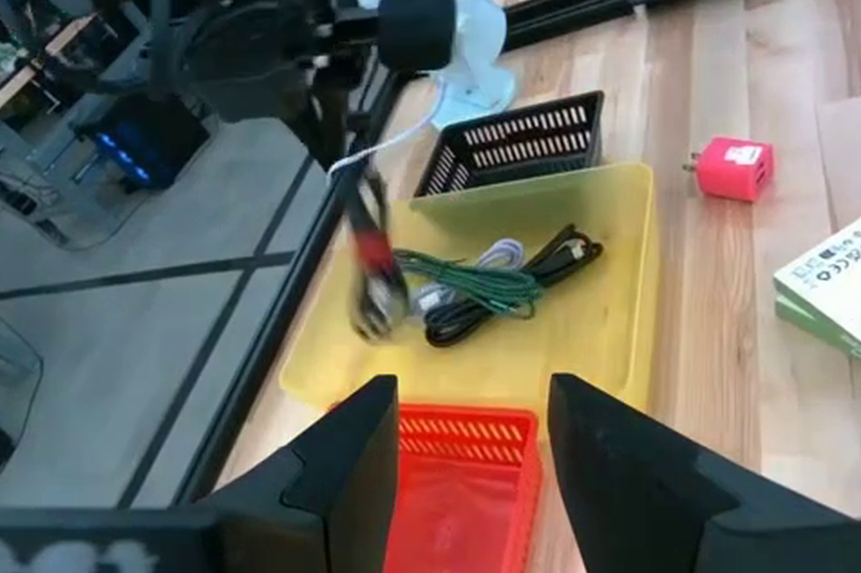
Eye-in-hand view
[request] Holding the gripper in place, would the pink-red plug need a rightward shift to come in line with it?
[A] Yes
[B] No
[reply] [B] No
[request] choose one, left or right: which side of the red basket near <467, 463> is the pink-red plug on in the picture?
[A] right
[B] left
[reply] [A] right
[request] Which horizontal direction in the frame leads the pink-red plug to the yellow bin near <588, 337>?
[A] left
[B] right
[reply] [A] left
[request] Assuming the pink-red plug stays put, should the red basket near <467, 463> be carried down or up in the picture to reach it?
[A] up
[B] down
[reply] [A] up
